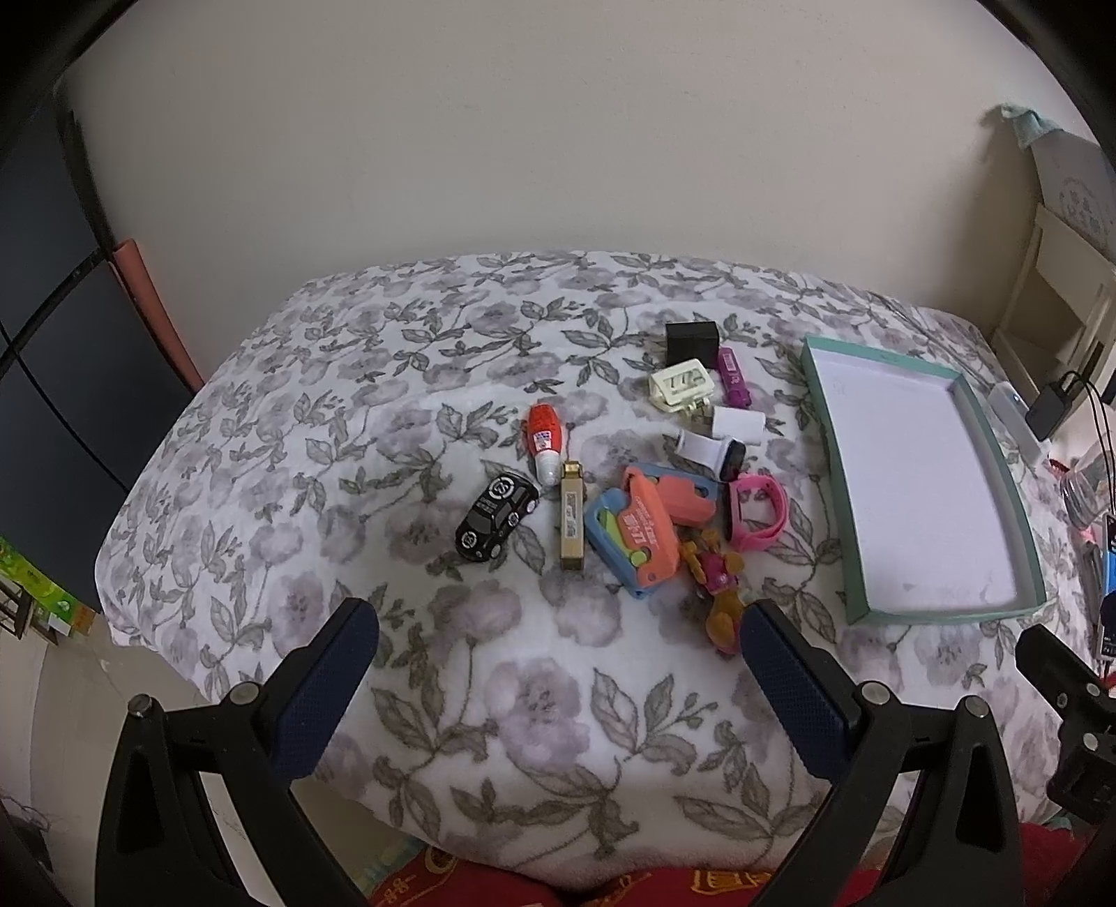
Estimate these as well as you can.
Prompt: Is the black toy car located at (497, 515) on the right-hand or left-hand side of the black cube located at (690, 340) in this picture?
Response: left

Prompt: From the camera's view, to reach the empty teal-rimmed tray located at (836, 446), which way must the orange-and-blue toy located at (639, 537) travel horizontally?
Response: right

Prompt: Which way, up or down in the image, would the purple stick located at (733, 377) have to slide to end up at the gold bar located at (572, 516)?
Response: down

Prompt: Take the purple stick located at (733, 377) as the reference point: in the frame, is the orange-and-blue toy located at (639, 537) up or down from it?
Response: down

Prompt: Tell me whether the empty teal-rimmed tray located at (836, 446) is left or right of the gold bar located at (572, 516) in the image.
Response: right

